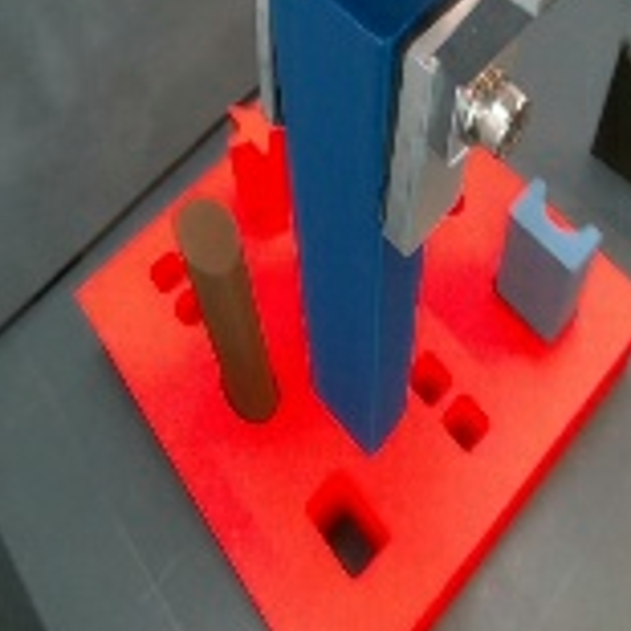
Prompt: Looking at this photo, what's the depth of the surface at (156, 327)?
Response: I'd estimate 35.8 cm.

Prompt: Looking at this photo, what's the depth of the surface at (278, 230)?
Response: I'd estimate 37.6 cm.

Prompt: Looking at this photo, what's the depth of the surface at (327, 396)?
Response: I'd estimate 25.0 cm.

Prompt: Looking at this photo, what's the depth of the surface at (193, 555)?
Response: I'd estimate 35.6 cm.

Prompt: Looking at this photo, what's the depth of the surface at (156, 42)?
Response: I'd estimate 45.2 cm.

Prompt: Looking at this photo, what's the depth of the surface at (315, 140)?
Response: I'd estimate 15.1 cm.

